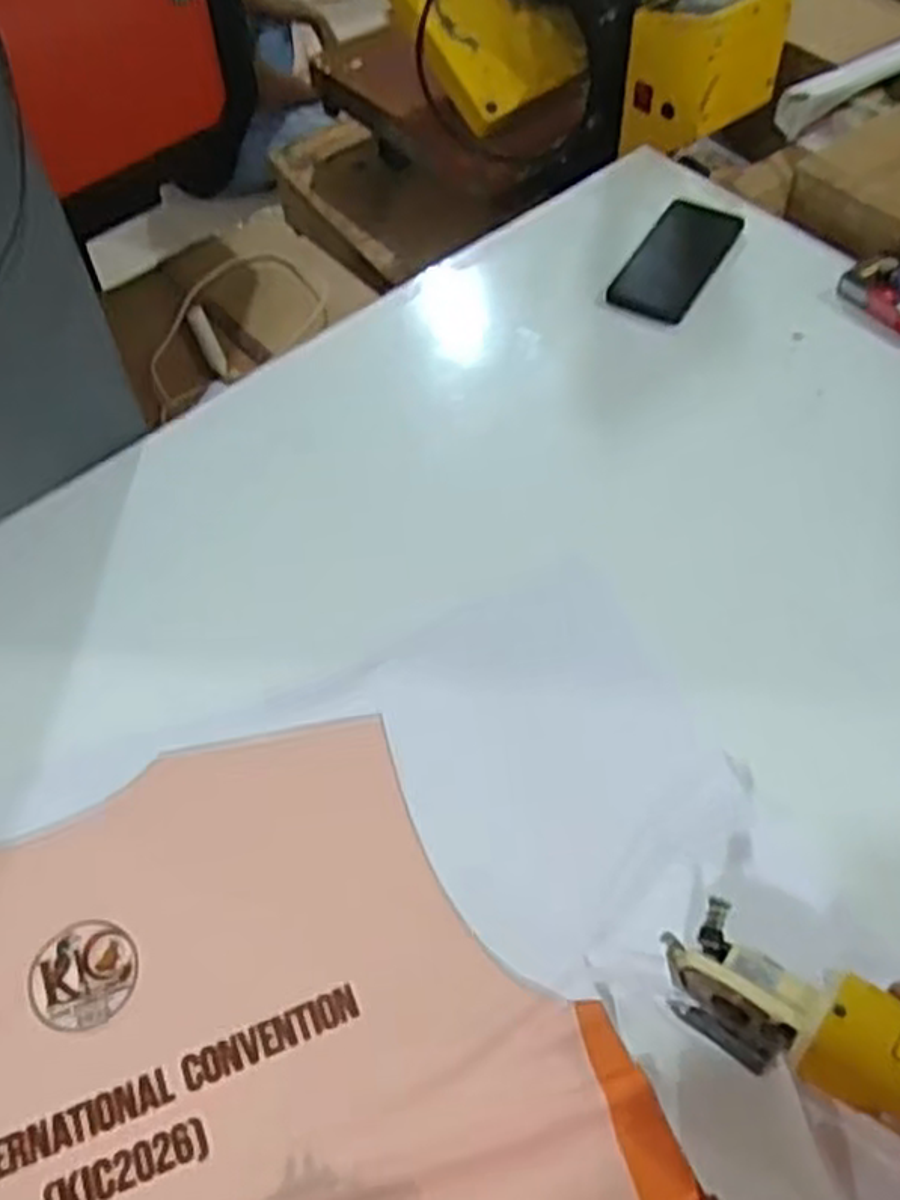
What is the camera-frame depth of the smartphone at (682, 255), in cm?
97.2
